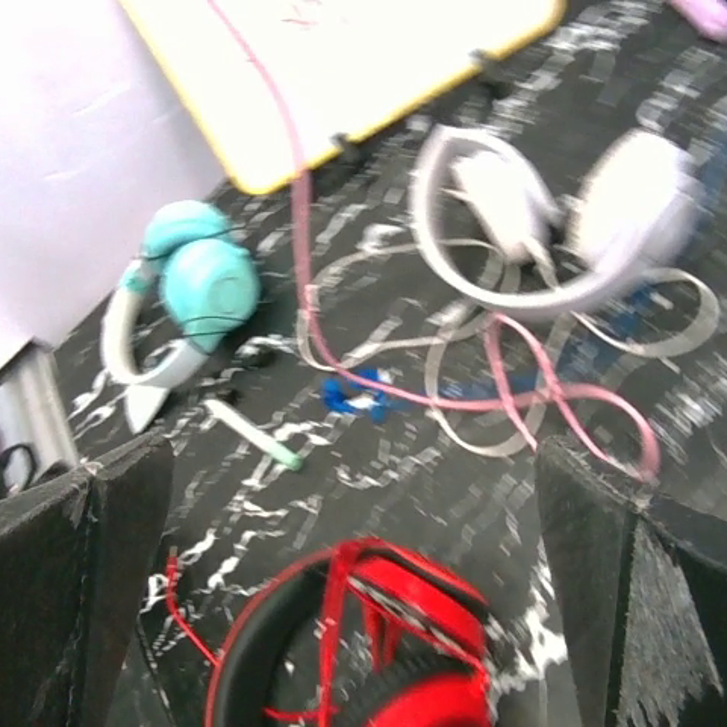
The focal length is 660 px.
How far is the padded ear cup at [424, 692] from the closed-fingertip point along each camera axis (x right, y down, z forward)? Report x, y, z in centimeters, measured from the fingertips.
(2.7, 13.8, 16.6)
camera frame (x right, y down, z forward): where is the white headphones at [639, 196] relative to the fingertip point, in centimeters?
(16.2, -12.3, 24.6)
